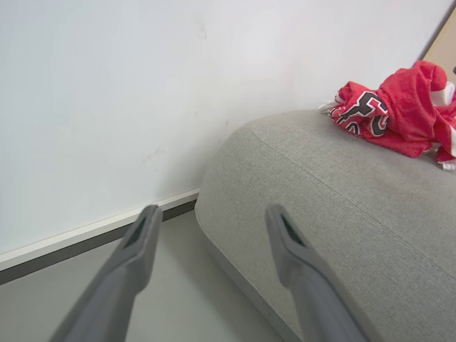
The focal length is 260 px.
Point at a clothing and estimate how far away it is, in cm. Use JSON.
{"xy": [397, 114], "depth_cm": 36.3}
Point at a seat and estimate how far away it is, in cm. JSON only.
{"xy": [371, 227], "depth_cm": 31.3}
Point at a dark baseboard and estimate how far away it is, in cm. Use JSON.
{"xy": [27, 266], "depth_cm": 47.0}
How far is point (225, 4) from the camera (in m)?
0.414
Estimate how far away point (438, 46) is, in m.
1.204
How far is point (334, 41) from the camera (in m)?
0.680
